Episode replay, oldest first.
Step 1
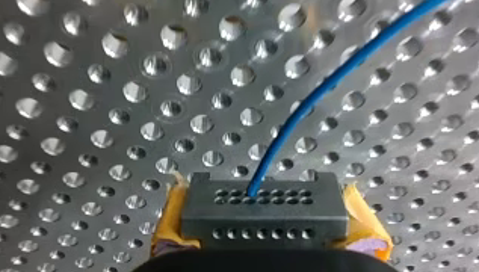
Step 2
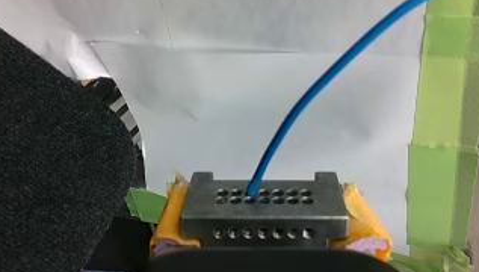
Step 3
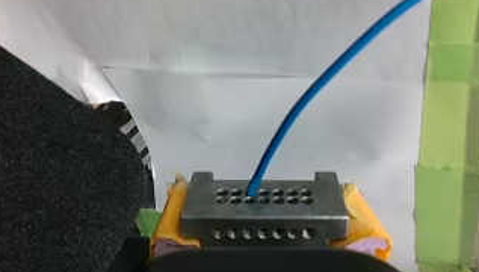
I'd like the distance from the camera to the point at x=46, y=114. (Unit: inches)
16.5

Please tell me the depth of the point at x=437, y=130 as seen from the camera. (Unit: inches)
11.2

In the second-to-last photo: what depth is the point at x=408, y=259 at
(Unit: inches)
15.4

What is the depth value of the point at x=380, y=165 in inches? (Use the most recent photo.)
12.7

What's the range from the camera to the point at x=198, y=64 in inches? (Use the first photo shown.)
6.3

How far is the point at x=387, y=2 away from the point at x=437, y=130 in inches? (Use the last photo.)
3.5

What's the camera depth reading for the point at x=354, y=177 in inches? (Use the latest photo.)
13.4

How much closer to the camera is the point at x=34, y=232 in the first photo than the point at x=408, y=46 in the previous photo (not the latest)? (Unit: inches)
1.5

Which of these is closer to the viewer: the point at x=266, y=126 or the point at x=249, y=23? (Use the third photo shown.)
point at x=249, y=23

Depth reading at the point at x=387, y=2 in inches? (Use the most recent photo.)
9.8

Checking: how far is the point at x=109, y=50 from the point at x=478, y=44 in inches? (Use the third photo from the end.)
5.1

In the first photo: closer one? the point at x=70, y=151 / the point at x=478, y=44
point at x=478, y=44

